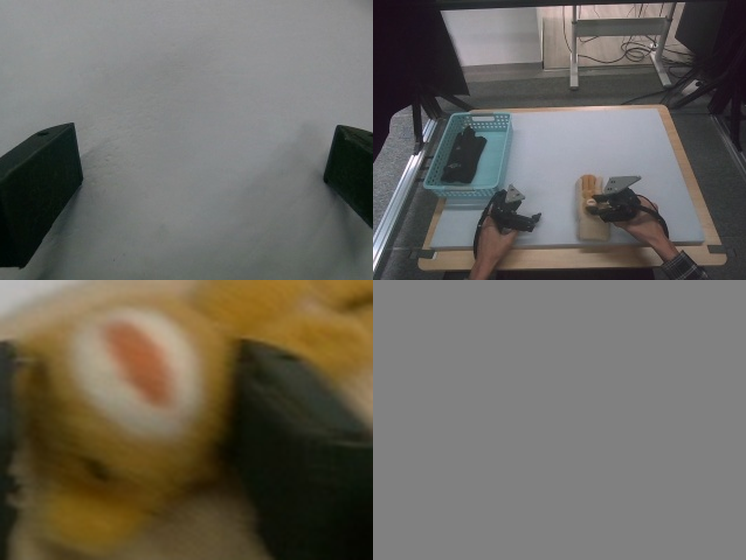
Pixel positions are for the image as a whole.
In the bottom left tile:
1. The point at <113, 471> from the point at <259, 480>, distance? Measure in cm. Format: JSON
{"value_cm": 2.1}
2. Check: the point at <259, 480> nearer than 5 cm to camera? Format: JSON
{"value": false}
3. The point at <113, 471> further away than the point at <74, 295>? Format: JSON
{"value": false}
4. Camera distance of the point at <121, 390>? Measure in cm. Format: JSON
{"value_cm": 9.2}
